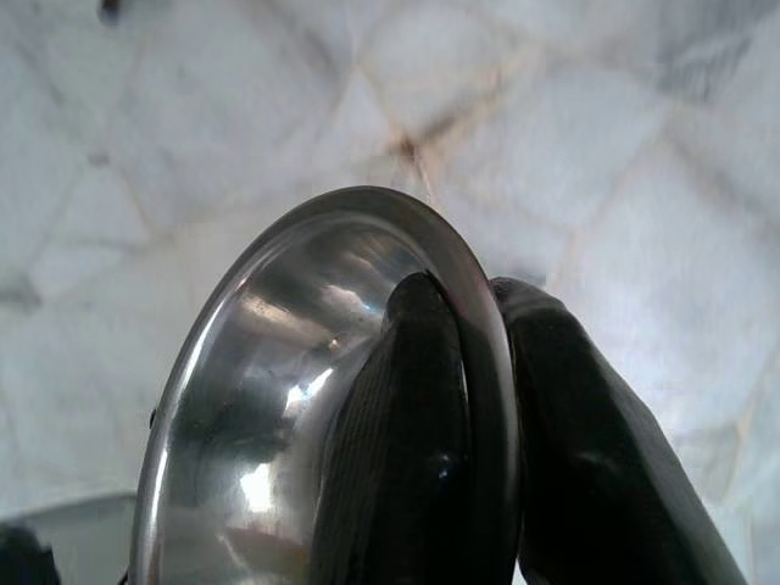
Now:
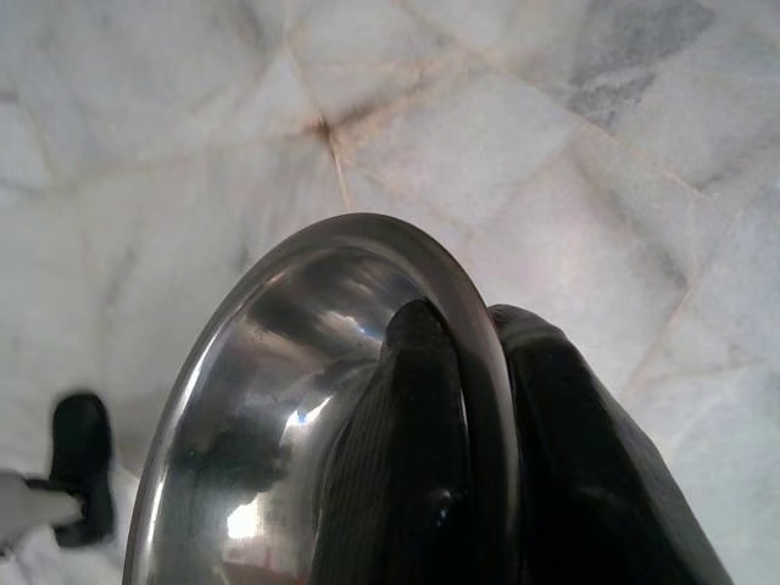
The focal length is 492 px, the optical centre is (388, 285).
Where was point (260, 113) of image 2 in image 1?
[341, 141]
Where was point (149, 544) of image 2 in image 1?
moved
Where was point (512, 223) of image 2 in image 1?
[614, 218]
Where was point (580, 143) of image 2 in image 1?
[677, 124]
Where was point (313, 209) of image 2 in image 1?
hidden
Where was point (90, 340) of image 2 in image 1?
hidden
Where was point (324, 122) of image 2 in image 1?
[407, 141]
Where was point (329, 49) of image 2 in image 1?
[401, 66]
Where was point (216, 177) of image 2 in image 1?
hidden
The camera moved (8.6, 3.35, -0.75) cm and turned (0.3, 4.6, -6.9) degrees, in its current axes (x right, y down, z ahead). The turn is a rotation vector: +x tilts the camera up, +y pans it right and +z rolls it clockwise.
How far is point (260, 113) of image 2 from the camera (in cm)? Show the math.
Match in image 1: (341, 141)
Lens distortion: small
Without the rotation = (341, 141) rotated by (-0.3, -4.6, 6.9) degrees = (319, 135)
Disparity in x = 319 - 260 = 59 px
Pixels from centre = 319 - 388 = -69 px
Depth = (focal length × move right - pixels from centre × move ahead) / disparity = (492 × 8.6 - (-69) × (-0.75)) / 59 = (4231.2 - 51.75) / 59 = 4179.45 / 59 = 70.8 cm
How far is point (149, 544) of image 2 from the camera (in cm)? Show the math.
Match in image 1: it moved, so can't triangulate
Depth ≈ 14.4 cm
